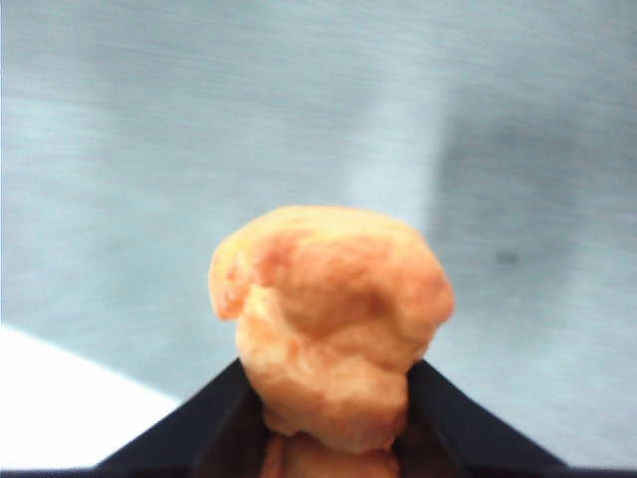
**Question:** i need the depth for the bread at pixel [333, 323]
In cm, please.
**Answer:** I'd estimate 8 centimeters.

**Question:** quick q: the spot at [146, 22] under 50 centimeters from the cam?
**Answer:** Yep.

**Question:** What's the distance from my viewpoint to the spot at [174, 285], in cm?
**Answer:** Depth: 27 centimeters.

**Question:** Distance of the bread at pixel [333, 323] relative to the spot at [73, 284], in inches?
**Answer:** Somewhere around 11 inches.

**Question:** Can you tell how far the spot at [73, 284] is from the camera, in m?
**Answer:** Approximately 0.30 meters.

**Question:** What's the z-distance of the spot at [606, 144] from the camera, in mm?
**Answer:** Its depth is about 182 millimeters.

